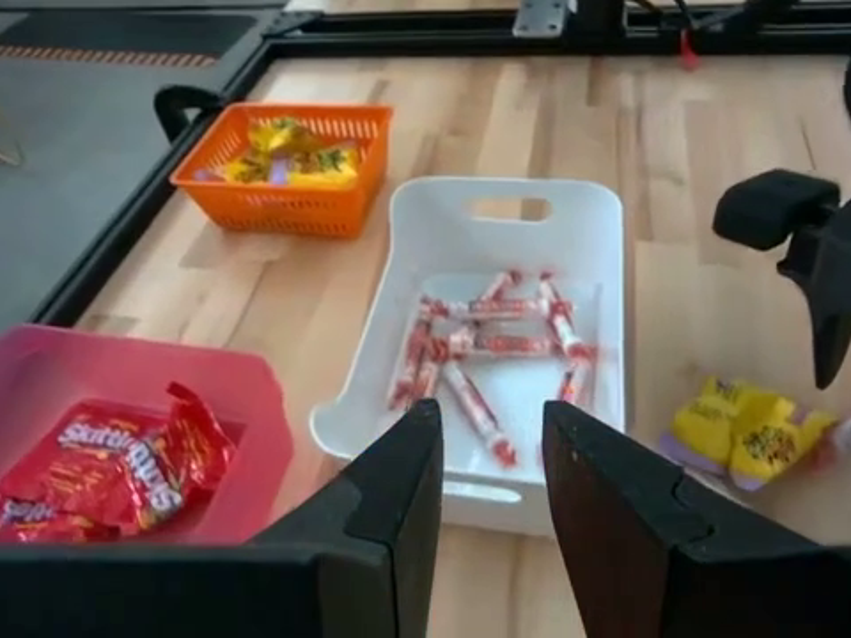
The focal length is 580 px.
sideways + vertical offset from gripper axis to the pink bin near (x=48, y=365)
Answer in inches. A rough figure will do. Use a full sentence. It's 10 in left and 4 in down in the gripper's frame.
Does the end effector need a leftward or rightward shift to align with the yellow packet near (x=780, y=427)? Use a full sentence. In this image, the yellow packet near (x=780, y=427) sits on the gripper's right.
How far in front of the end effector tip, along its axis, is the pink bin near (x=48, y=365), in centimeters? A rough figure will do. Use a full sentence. The fingertips would draw even with the pink bin near (x=48, y=365) after a forward move of 23 cm.
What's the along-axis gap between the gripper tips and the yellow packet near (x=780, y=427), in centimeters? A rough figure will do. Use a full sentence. Along where the gripper points, the separation between its tips and the yellow packet near (x=780, y=427) is 16 cm.
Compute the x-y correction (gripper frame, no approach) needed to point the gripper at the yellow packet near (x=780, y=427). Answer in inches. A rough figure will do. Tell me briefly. It's 6 in right and 4 in down.
